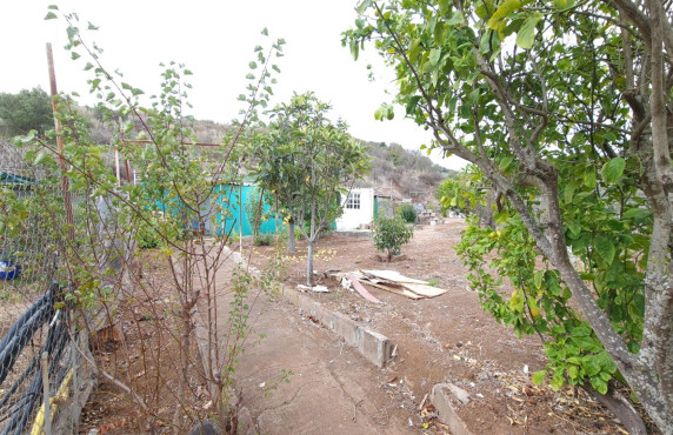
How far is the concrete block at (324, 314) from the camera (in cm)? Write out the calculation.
Edge pixels: (315, 303), (333, 329)
Actual span ≈ 42.0 cm
Apparent span = √((333 − 315)² + (329 − 303)²) = 32 px
Focal length ≈ 330 px
Distance = focal length × actual span ÷ apparent span = 330 × 42.0 ÷ 32 = 433.1 cm
